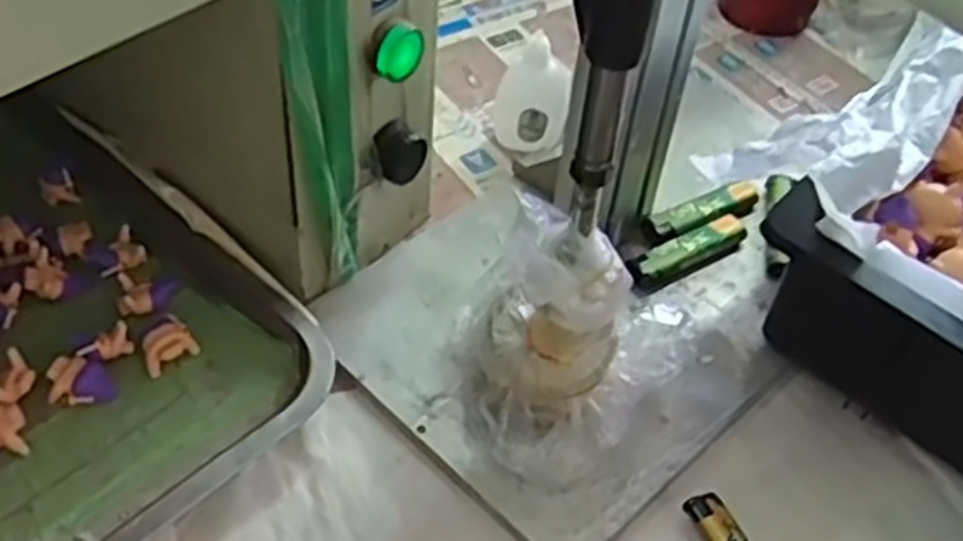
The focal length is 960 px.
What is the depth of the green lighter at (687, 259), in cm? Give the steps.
Edge pixels: (633, 279), (744, 225)
Actual span ~ 7.3 cm
Span in the image = sqrt((744 - 633)**2 + (279 - 225)**2) = 123 px
Depth = focal length * actual span / span in the image = 960 * 7.3 / 123 = 57.0 cm
